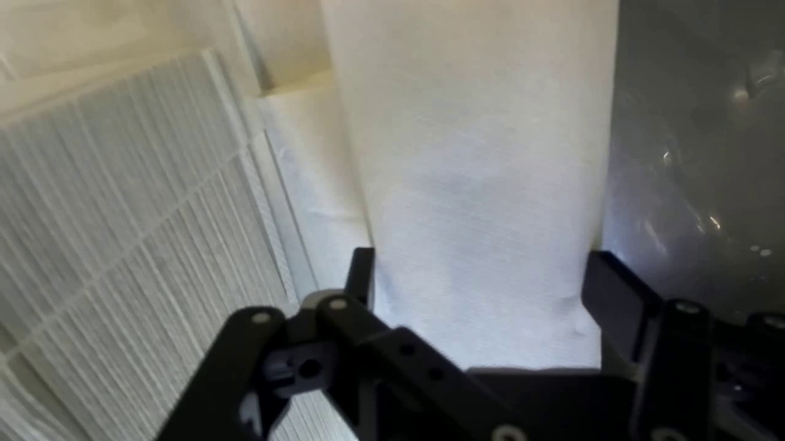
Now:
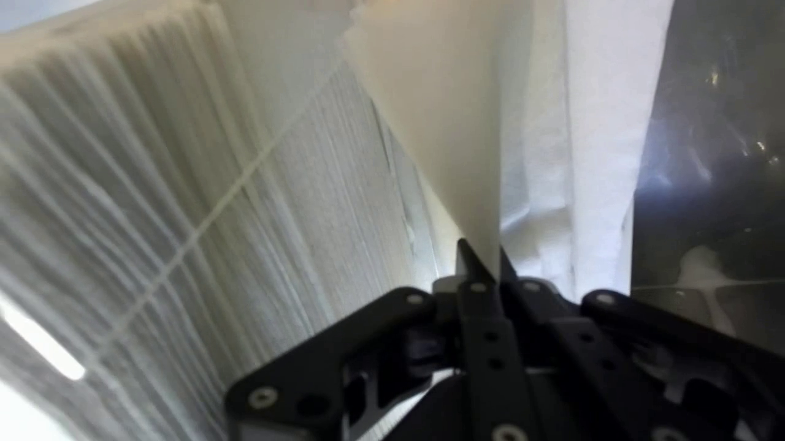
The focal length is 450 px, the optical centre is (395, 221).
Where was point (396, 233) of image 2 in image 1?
hidden
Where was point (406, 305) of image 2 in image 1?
on the gripper
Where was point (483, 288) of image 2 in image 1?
on the gripper
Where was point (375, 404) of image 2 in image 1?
on the gripper
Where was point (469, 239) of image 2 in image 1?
moved
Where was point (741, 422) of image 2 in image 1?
on the gripper
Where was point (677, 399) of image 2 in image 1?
on the gripper
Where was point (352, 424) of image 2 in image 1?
on the gripper
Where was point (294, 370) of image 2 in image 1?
on the gripper
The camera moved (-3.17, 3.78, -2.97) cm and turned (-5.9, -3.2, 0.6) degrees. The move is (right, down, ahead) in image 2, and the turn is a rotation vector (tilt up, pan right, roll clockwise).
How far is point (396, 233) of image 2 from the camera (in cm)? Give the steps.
Same point in image 1: hidden, so can't triangulate
Depth by eye ≈ 22.9 cm
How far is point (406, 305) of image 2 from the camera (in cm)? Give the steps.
Same point in image 1: it moves with the camera, so can't triangulate
Depth by eye ≈ 11.6 cm
